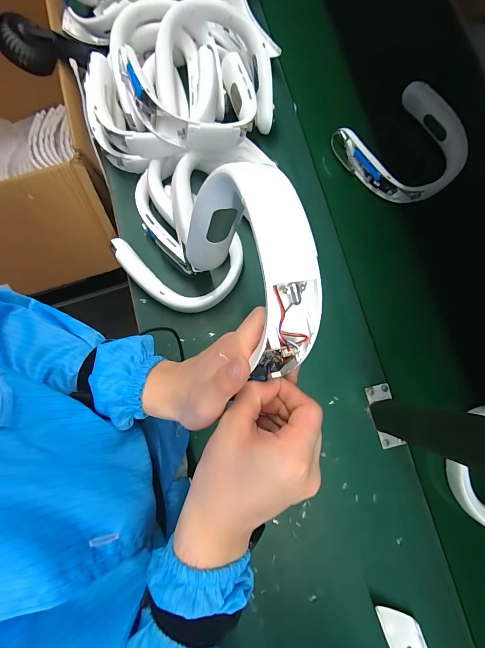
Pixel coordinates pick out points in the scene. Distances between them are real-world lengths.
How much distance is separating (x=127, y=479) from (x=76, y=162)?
51.9cm

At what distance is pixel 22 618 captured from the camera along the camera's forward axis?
0.575 feet

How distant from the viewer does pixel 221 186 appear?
262mm

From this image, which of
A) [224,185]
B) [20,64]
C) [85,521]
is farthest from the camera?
[20,64]

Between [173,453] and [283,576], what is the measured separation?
310 millimetres

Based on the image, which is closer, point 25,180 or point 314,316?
point 314,316

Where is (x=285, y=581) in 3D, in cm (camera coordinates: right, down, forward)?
(6.6, 40.1, 51.0)

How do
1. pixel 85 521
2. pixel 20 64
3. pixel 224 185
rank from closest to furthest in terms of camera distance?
1. pixel 85 521
2. pixel 224 185
3. pixel 20 64

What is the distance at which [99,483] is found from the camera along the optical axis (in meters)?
0.225

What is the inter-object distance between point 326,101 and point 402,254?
2.165 ft

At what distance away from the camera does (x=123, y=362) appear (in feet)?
0.882

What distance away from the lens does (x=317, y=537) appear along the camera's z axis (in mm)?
521

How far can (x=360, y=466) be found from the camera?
0.535m

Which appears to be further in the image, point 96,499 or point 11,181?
point 11,181

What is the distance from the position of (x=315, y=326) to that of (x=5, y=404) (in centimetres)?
21.5

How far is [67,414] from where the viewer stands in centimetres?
24.4

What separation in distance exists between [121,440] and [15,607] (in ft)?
0.403

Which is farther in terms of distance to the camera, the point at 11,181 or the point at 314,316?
the point at 11,181

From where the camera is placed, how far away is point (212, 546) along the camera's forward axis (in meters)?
0.208

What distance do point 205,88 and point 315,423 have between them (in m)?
0.615

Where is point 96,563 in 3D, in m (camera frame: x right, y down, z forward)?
(-0.095, 0.155, 0.208)

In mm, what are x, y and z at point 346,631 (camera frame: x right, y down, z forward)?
(156, 463, 499)

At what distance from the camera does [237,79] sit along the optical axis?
536 mm
